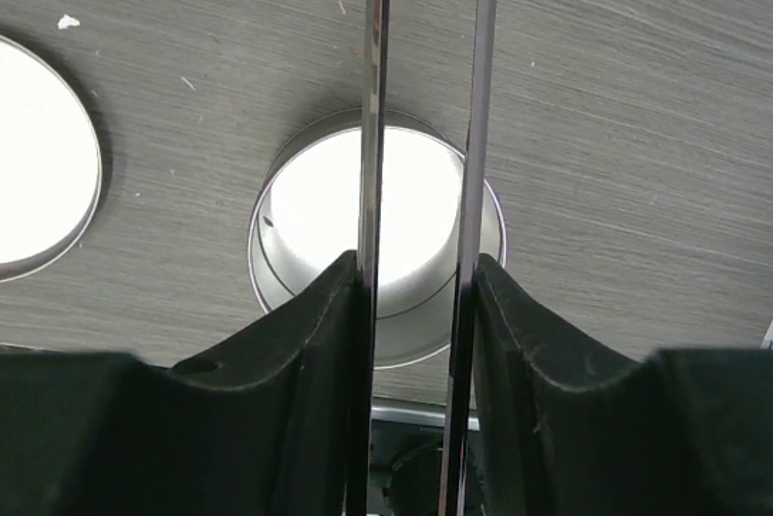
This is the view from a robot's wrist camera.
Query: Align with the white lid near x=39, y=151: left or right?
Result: left
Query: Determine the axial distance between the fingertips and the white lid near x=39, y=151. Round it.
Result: around 13 centimeters
